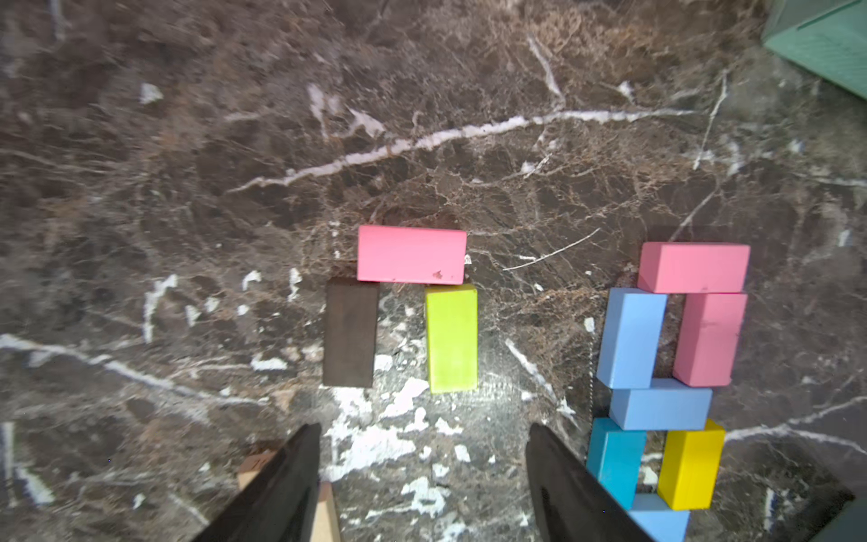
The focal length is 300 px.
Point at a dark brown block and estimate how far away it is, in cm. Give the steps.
Location: (350, 296)
Opposite edges: (348, 386), (353, 279)
Size in pixels = sqrt((353 - 348)^2 + (386 - 279)^2) = 107 px
Actual size ≈ 6.0 cm
Distance from the camera = focal length * actual size / size in pixels = 300 * 6.0 / 107 = 16.8 cm
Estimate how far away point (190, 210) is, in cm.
17.0
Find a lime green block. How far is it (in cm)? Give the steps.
Location: (453, 301)
Opposite edges: (451, 286), (454, 391)
Size in pixels = sqrt((454 - 451)^2 + (391 - 286)^2) = 105 px
Actual size ≈ 6.2 cm
Distance from the camera = focal length * actual size / size in pixels = 300 * 6.2 / 105 = 17.7 cm
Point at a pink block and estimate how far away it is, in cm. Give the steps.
Location: (402, 254)
Opposite edges: (358, 252), (464, 258)
Size in pixels = sqrt((464 - 358)^2 + (258 - 252)^2) = 106 px
Actual size ≈ 6.0 cm
Distance from the camera = focal length * actual size / size in pixels = 300 * 6.0 / 106 = 17.0 cm
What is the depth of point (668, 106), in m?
0.185
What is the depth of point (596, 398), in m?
0.215
